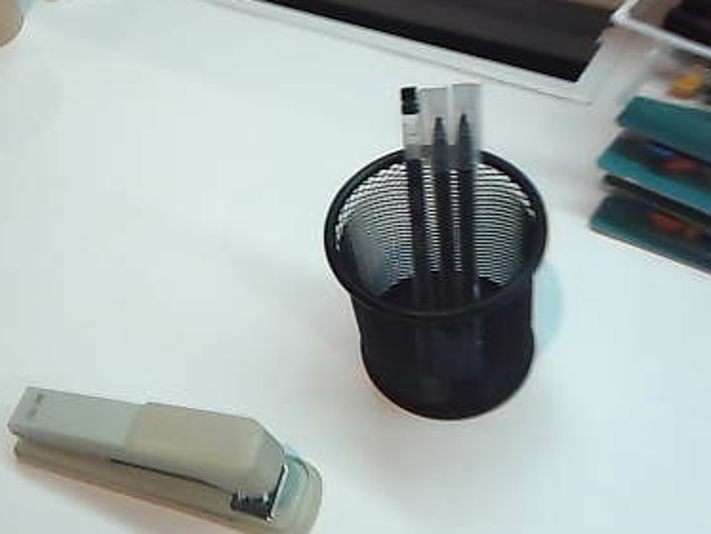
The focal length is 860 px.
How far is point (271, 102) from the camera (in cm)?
58.0
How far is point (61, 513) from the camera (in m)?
0.437
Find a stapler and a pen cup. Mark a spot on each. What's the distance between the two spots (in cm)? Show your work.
Stapler: pixel (206, 464), depth ~ 37.0 cm
Pen cup: pixel (452, 361), depth ~ 38.2 cm
Difference across the image ~ 11.6 cm
Depth difference = 38.2 - 37.0 = 1.2 cm
Total distance = sqrt(difference across the image**2 + depth difference**2) = sqrt(11.6**2 + 1.2**2) = 11.7 cm
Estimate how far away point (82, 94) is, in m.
0.639
